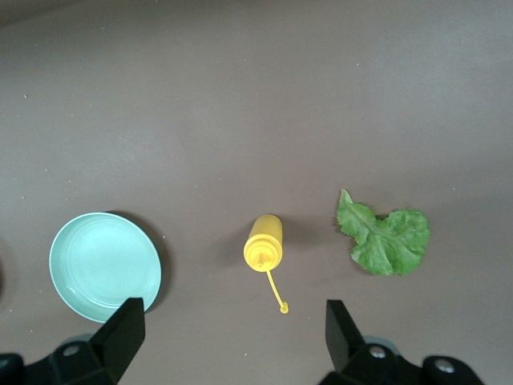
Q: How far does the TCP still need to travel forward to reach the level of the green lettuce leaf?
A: 32.5 centimetres
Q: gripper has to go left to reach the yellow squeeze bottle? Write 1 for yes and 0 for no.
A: 0
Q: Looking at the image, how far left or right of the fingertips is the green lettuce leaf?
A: 22.6 centimetres to the right
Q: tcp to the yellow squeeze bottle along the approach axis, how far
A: 20.0 centimetres
